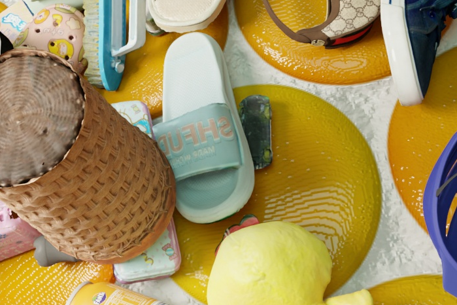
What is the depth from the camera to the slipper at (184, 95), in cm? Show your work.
Edge pixels: (178, 37), (223, 218)
Physical span across the view: about 21.2 cm
Span in the image = sqrt((223 - 178)^2 + (218 - 37)^2) = 187 px
Focal length: about 600 px
Distance from the camera = focal length * physical span / span in the image = 600 * 21.2 / 187 = 68.0 cm
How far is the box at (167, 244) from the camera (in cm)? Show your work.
Edge pixels: (142, 102), (144, 281)
Physical span across the view: about 20.4 cm
Span in the image = sqrt((144 - 142)^2 + (281 - 102)^2) = 179 px
Distance from the camera = focal length * physical span / span in the image = 600 * 20.4 / 179 = 68.4 cm
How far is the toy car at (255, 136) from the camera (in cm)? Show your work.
Edge pixels: (251, 95), (265, 167)
Physical span across the view: about 8.6 cm
Span in the image = sqrt((265 - 251)^2 + (167 - 95)^2) = 73 px
Distance from the camera = focal length * physical span / span in the image = 600 * 8.6 / 73 = 70.7 cm
